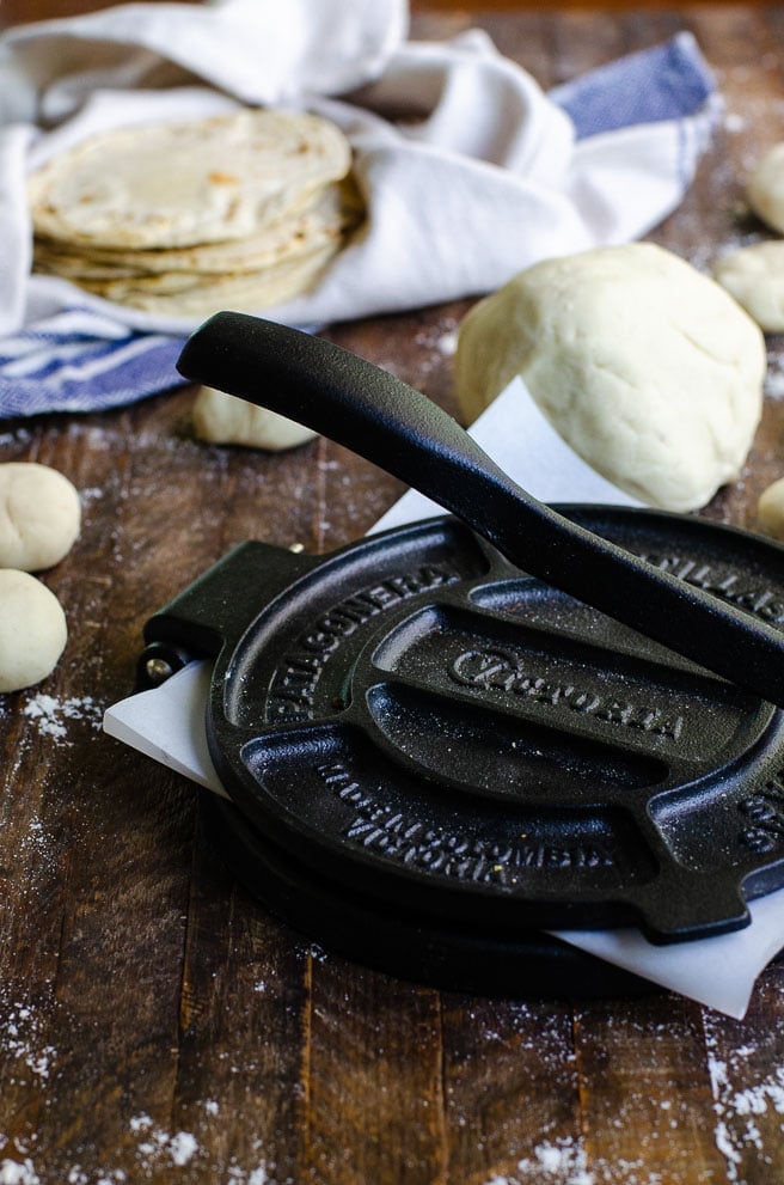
(1) Would you mind estimating how wide the ball of dough at (625,367) is (cm)?
Solution: 11.9 centimetres.
(2) Estimate depth: the cooked tortilla at (187,181). In cm, please.
Solution: 95.0 centimetres.
(3) What's the span of the cooked tortilla at (187,181) along its longest direction (cm)?
Solution: 15.3 centimetres.
(4) depth from camera for the ball of dough at (625,367)
In cm, please.
Solution: 78.0 centimetres.
(5) Measure the straight-line distance from the ball of dough at (625,367) to the cooked tortilla at (187,181). In cm, please.
Solution: 27.6 centimetres.
